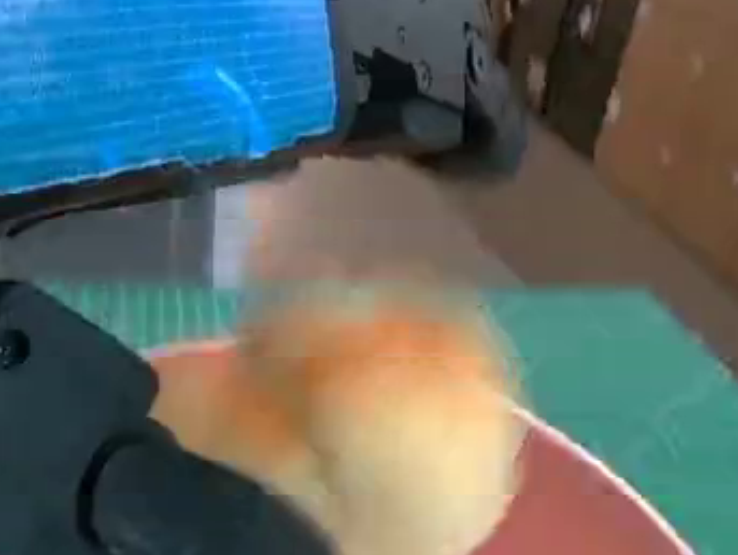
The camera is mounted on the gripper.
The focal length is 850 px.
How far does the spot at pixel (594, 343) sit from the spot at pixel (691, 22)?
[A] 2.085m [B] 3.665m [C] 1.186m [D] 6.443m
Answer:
A
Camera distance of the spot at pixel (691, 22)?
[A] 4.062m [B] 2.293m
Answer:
B
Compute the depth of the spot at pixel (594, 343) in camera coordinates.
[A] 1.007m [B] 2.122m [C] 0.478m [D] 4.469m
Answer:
C
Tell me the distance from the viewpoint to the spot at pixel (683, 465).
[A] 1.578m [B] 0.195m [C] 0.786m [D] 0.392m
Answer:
D
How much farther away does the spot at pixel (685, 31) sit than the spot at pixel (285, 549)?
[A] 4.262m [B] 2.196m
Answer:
B
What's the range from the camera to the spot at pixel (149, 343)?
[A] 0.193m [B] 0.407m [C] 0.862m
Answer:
B
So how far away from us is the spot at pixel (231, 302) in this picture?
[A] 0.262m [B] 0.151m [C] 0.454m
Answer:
C
